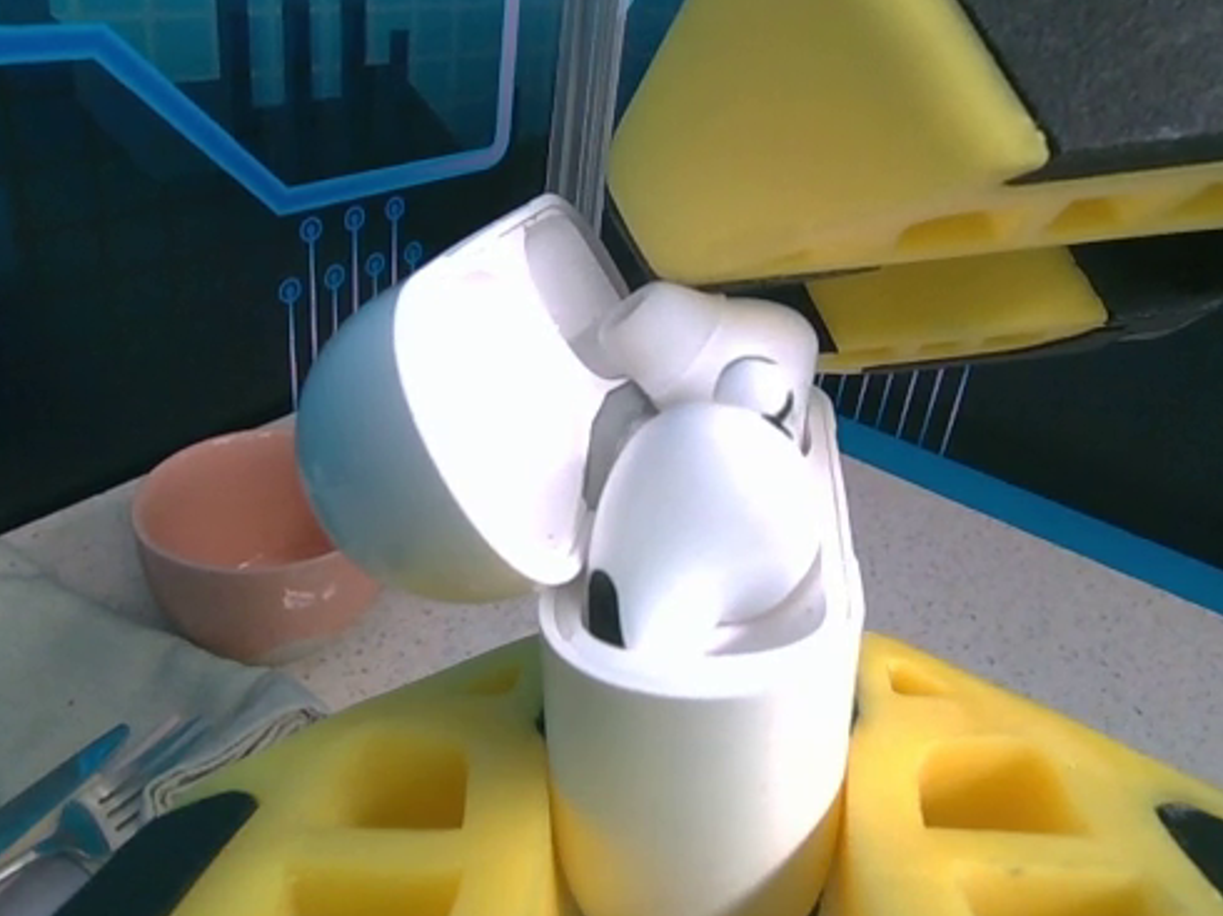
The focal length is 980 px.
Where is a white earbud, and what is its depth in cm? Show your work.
Position in the image: (707, 520)
Opposite edges: (677, 651), (739, 404)
Span in the image = √((739 - 677)² + (651 - 404)²) = 255 px
Actual span ≈ 1.7 cm
Depth = focal length × actual span / span in the image = 980 × 1.7 / 255 = 6.5 cm
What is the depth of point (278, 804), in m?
0.064
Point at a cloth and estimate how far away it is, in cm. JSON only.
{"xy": [16, 670], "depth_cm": 41.0}
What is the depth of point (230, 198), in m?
0.583
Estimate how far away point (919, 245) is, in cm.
8.7
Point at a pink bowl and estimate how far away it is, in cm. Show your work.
Position in the image: (243, 525)
Opposite edges: (188, 450), (301, 655)
Span in the image = √((301 - 188)² + (655 - 450)²) = 234 px
Actual span ≈ 11.7 cm
Depth = focal length × actual span / span in the image = 980 × 11.7 / 234 = 49.0 cm
